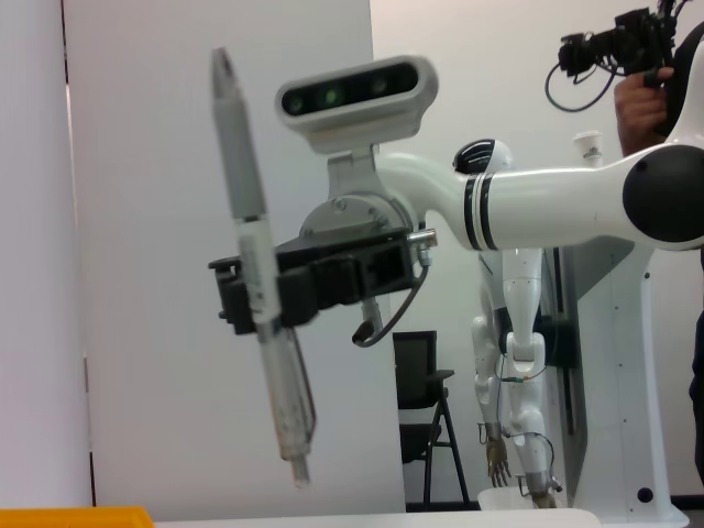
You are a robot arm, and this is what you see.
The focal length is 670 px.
I'd like to know the distance between pixel (112, 425) and pixel (227, 235).
1) 0.14 metres
2) 0.29 metres
3) 0.07 metres
Answer: 2)
Which is the far one, pixel (641, 260) or pixel (505, 74)?
1) pixel (505, 74)
2) pixel (641, 260)
Answer: 1)
What distance separates pixel (251, 96) from the camera?
1) 0.85 metres
2) 0.27 metres
3) 0.48 metres
4) 0.15 metres
Answer: 1)
